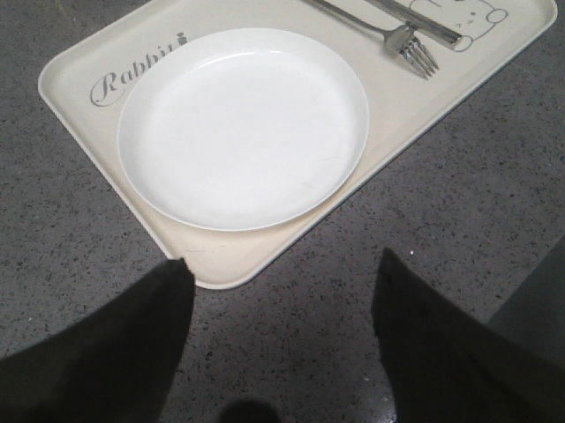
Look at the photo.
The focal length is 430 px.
### To make the centring error on the tray near <86, 83> worse, should the camera be rotated right or left?
a) left
b) right
b) right

### For the tray near <86, 83> to come late in a sideways sweep across the picture, which side should the sweep start on, left or right?
a) right
b) left
a) right

